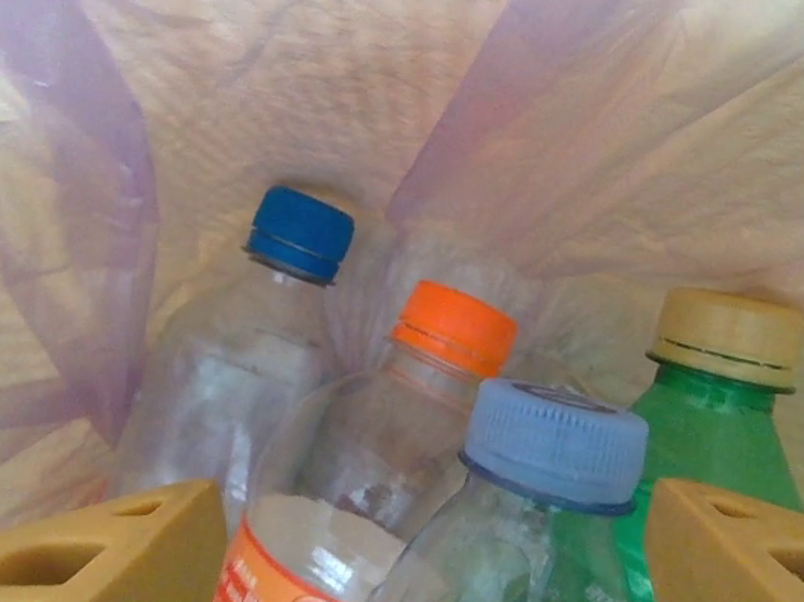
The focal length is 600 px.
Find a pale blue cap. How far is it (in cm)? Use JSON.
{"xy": [555, 456], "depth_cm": 9.8}
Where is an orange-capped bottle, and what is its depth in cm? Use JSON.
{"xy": [443, 373], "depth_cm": 15.1}
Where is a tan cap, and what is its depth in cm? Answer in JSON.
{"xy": [730, 333], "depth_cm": 12.9}
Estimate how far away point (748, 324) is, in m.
0.13
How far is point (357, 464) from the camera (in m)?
0.14
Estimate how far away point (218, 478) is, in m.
0.18
